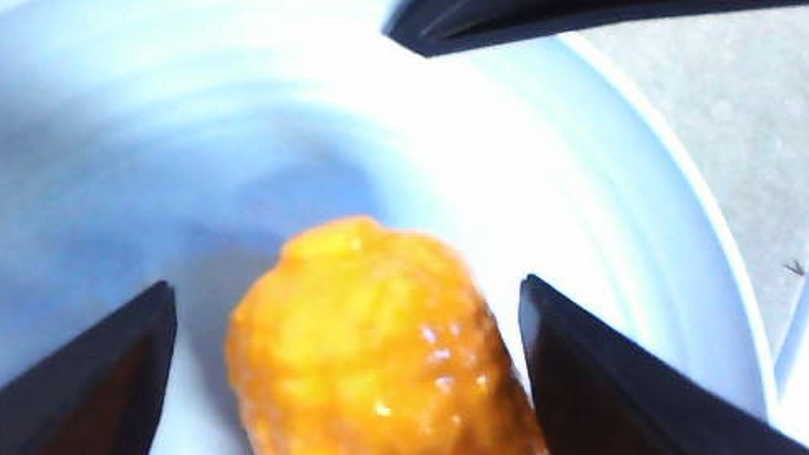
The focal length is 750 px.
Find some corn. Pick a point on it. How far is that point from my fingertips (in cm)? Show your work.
Where the fingertips would meet: pixel (355, 298), depth ≈ 12.3 cm
Corn: pixel (379, 399), depth ≈ 10.4 cm
Ahead = object depth − fingertip depth = 10.4 − 12.3 = -1.9 cm
Right of the fingertips ≈ 0.3 cm
Down from the fingertips ≈ 0.9 cm
Distance = √(ahead² + right² + down²) = √((-1.9)² + 0.3² + 0.9²) = 2.1 cm
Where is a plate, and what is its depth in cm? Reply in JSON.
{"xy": [58, 201], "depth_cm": 15.1}
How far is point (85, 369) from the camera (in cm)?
9.2
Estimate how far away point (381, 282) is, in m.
0.109
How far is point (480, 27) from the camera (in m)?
0.121
